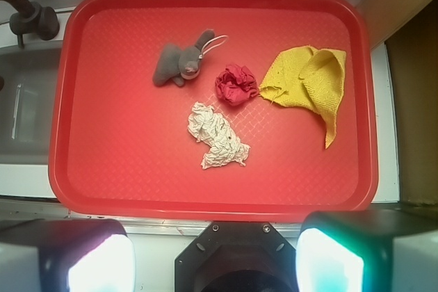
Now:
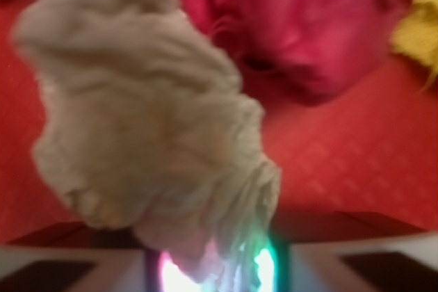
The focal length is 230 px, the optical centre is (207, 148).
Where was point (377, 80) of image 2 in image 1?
[261, 104]
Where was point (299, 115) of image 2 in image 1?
[241, 112]
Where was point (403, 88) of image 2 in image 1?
[269, 105]
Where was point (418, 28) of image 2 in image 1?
[270, 91]
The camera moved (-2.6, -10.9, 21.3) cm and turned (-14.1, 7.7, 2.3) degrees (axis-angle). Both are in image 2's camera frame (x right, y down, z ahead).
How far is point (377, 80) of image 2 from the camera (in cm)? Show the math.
Match in image 1: (261, 104)
Lens distortion: too large to triangulate
Depth by eye ≈ 6.6 cm
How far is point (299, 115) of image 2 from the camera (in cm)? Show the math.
Match in image 1: (241, 112)
Lens distortion: small
With the camera's turn undone = (241, 112) rotated by (14.1, -7.7, -2.3) degrees = (208, 50)
Disparity in x = 208 - 299 = -91 px
Pixels from centre = 208 - 207 = 1 px
Depth = (focal length * move right - pixels from centre * move ahead) / disparity = (230 * (-2.6) - 1 * 21.3) / (-91) = (-598 - 21.3) / (-91) = -619.3 / (-91) = 6.8 cm
